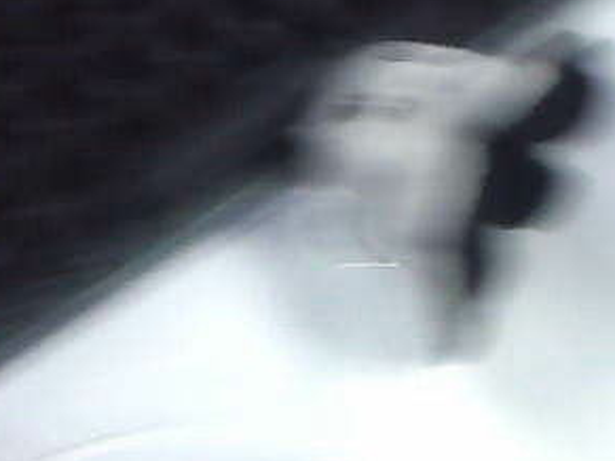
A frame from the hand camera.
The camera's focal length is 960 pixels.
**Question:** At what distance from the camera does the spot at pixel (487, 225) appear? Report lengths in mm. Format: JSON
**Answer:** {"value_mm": 245}

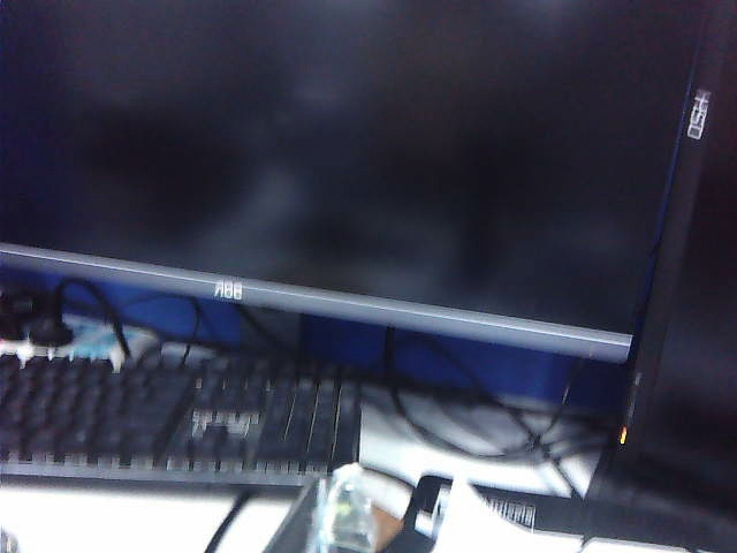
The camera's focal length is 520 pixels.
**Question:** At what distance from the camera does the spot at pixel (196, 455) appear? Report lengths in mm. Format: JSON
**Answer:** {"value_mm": 380}

